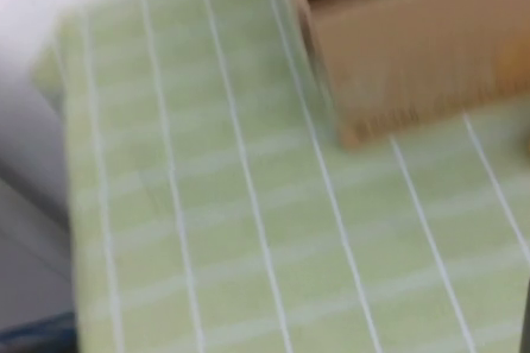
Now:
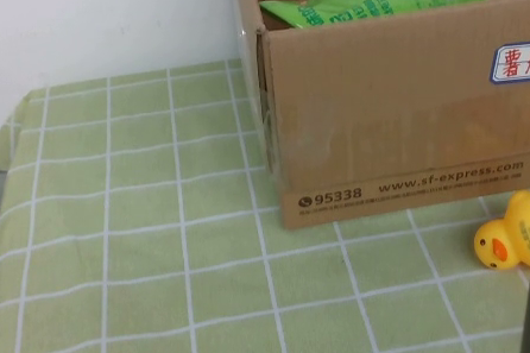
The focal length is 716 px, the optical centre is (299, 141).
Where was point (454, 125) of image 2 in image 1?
[510, 44]
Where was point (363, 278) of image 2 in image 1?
[423, 196]
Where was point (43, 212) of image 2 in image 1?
[108, 148]
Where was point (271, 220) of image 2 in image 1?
[328, 140]
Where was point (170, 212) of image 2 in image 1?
[228, 138]
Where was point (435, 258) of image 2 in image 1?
[493, 168]
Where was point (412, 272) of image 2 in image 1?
[471, 186]
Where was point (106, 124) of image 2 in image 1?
[149, 42]
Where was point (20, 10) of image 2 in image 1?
out of view
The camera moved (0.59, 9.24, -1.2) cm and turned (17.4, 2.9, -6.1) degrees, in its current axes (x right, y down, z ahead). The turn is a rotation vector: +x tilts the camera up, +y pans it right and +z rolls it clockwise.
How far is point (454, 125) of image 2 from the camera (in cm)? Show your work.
In image 1: (510, 44)
Lens distortion: small
With the camera's turn undone = (510, 44) rotated by (-17.4, -2.9, 6.1) degrees = (470, 284)
Parallax in y = 284 - 125 = 159 px
Pixels from centre = 284 - 141 = 143 px
Depth = (focal length * move down - pixels from centre * move ahead) / parallax = (716 * 9.24 - 143 * (-1.2)) / 159 = (6615.84 - (-171.6)) / 159 = 6787.44 / 159 = 42.7 cm
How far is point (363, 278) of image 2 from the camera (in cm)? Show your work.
In image 1: (423, 196)
Lens distortion: small
With the camera's turn undone = (423, 196) rotated by (-17.4, -2.9, 6.1) degrees = (375, 438)
Parallax in y = 438 - 278 = 160 px
Pixels from centre = 438 - 141 = 297 px
Depth = (focal length * move down - pixels from centre * move ahead) / parallax = (716 * 9.24 - 297 * (-1.2)) / 160 = (6615.84 - (-356.4)) / 160 = 6972.24 / 160 = 43.6 cm
